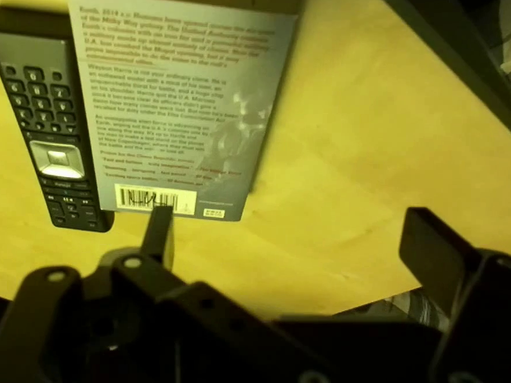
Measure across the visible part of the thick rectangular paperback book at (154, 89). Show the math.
Physical size ≈ 10.7 cm
Edge pixels: (82, 83), (274, 100)
Apparent size = √((274 − 82)² + (100 − 83)²) = 193 px
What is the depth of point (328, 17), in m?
0.224
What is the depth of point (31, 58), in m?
0.230
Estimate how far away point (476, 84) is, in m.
0.254
